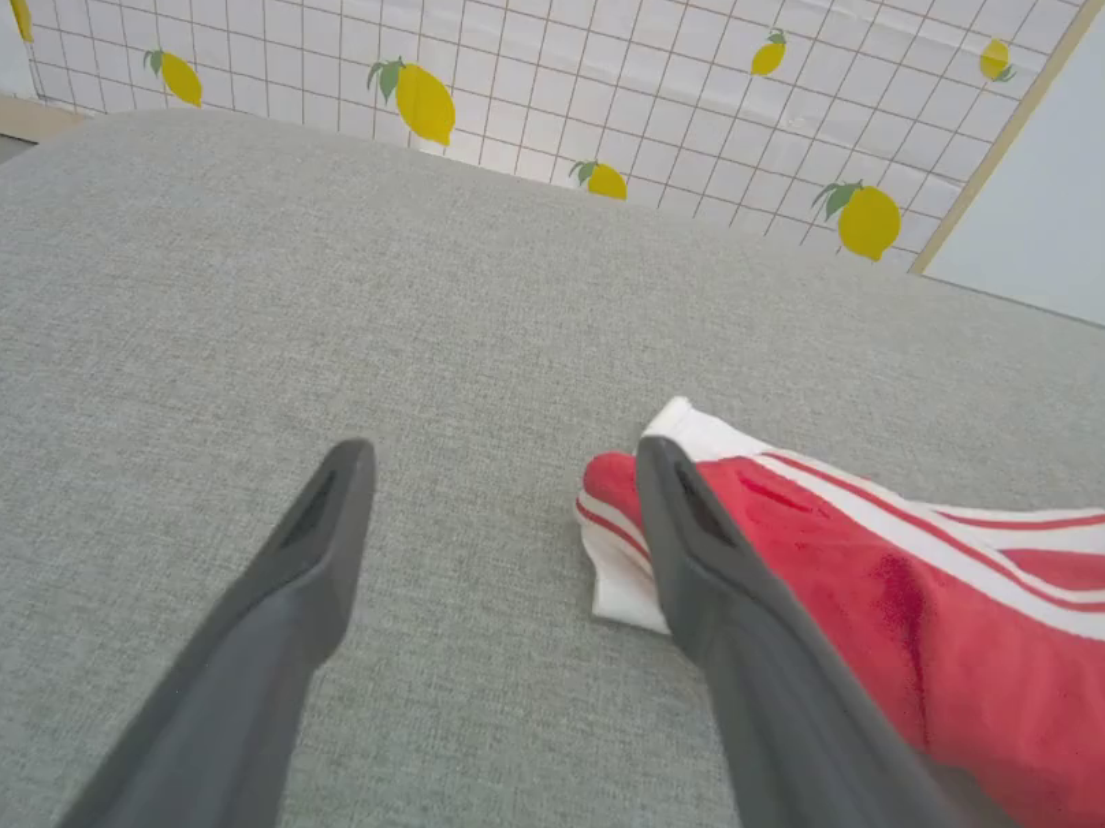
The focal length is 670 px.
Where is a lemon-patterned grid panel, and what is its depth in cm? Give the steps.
Pixel: (558, 55)
Opposite edges: (59, 106), (1019, 106)
Apparent size = 1019 - 59 = 960 px
Physical size ≈ 123.7 cm
Distance = focal length × physical size / apparent size = 670 × 123.7 / 960 = 86.3 cm
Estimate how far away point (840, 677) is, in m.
0.065
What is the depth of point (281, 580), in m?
0.078
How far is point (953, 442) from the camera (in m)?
0.258
